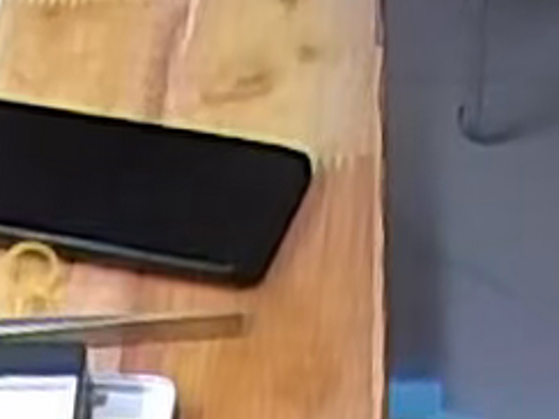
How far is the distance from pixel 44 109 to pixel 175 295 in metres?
0.104

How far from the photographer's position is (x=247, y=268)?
47.5 cm

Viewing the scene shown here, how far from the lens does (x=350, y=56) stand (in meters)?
0.571

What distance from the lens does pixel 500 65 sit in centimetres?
165.9

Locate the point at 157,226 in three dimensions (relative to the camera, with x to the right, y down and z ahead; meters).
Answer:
(-0.036, 0.005, 0.485)

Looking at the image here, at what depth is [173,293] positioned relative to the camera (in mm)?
468

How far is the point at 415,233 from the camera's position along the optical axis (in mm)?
1572

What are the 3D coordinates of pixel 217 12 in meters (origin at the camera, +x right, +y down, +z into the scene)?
(-0.022, -0.071, 0.588)

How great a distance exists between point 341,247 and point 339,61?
0.330 ft

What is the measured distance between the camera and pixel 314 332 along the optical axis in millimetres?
462

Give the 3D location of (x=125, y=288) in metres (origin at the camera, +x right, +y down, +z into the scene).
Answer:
(-0.044, 0.023, 0.472)

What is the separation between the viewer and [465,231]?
1.572 metres

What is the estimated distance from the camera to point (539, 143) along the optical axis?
154.5cm

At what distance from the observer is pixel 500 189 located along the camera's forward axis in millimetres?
1573

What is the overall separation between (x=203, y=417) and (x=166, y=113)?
5.25 inches
